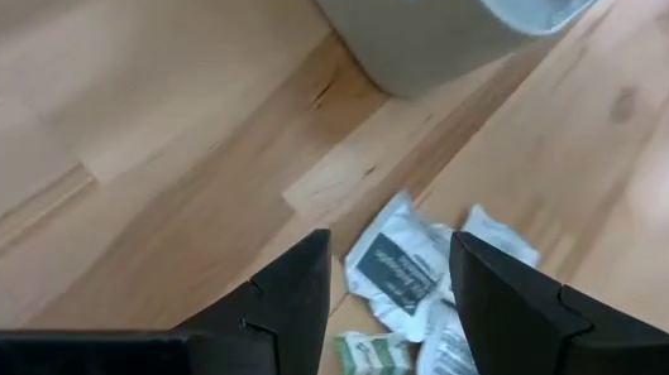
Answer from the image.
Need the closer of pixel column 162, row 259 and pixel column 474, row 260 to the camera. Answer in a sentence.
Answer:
Pixel column 474, row 260 is in front.
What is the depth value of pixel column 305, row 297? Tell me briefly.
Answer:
About 77 millimeters.
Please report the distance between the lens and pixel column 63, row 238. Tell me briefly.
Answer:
Roughly 141 millimeters.
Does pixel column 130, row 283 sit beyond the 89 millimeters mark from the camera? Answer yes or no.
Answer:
yes
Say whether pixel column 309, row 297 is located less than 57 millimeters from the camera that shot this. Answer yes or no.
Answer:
no
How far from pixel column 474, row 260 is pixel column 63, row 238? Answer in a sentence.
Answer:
My estimate is 133 millimeters.
